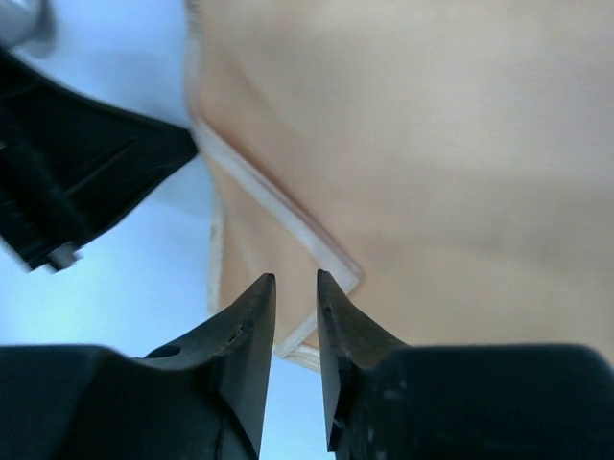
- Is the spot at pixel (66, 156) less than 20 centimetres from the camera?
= yes
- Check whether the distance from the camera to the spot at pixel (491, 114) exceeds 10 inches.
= no
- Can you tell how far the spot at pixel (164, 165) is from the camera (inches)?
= 7.7
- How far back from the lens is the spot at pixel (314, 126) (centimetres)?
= 19.1
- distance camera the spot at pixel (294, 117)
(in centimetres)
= 19.3
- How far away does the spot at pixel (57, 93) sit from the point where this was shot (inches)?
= 5.8
